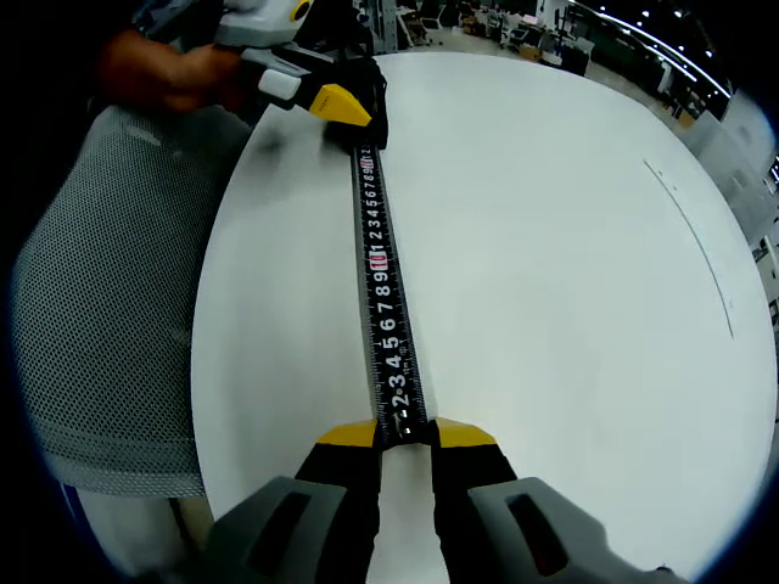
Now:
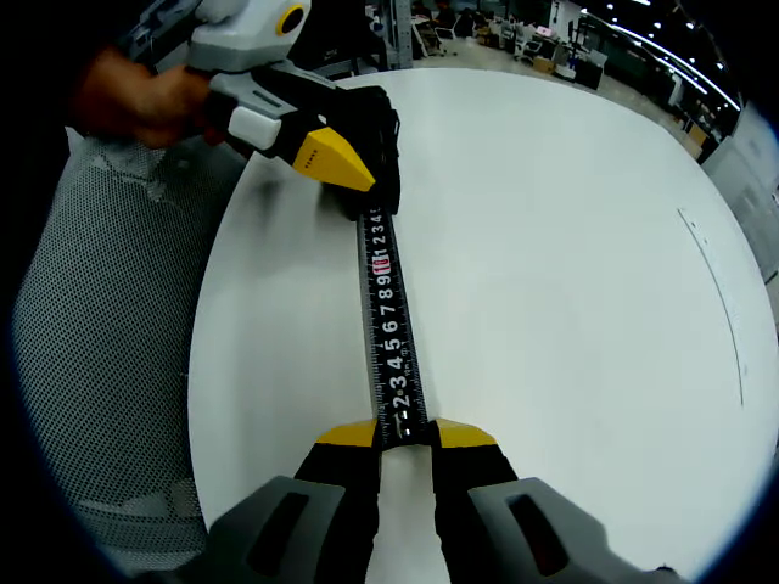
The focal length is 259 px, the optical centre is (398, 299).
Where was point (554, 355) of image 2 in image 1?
[524, 246]
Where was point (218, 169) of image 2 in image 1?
[228, 135]
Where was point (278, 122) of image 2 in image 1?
[298, 79]
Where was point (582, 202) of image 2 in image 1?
[546, 148]
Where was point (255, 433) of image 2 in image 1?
[258, 324]
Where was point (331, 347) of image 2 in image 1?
[333, 242]
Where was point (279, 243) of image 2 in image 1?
[288, 179]
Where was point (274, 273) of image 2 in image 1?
[284, 199]
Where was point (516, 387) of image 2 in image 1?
[492, 267]
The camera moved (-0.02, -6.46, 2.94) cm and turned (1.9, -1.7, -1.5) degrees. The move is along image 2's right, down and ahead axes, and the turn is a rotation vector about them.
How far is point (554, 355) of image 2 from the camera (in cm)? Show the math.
In image 1: (524, 246)
Lens distortion: too large to triangulate
Depth ~ 13.6 cm
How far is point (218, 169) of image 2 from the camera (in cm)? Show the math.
In image 1: (228, 135)
Lens distortion: too large to triangulate
Depth ~ 22.2 cm
